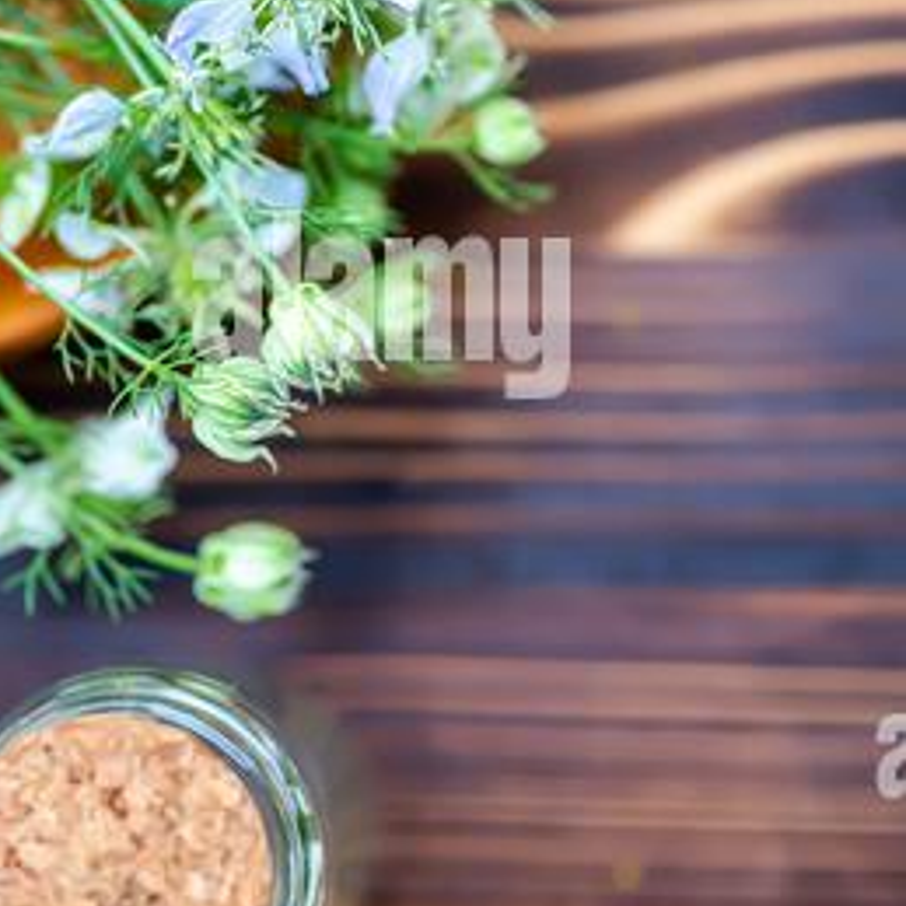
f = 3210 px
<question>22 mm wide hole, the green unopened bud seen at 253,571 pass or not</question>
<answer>yep</answer>
